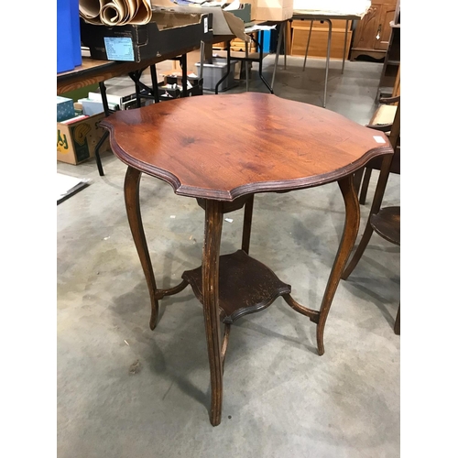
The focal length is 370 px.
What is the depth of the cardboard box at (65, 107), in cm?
268.6
